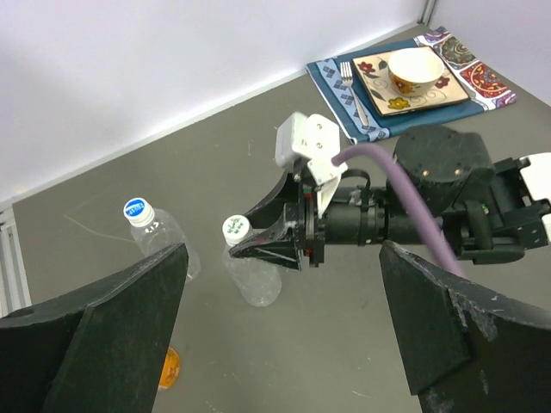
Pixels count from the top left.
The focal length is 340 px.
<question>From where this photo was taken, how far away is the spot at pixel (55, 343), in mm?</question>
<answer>65 mm</answer>
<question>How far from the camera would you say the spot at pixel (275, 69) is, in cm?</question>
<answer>83.2 cm</answer>
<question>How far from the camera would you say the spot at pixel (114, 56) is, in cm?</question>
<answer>61.7 cm</answer>
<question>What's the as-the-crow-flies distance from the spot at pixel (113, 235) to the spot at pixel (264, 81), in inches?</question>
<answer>19.7 in</answer>
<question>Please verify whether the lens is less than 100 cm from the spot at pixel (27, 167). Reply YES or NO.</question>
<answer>YES</answer>
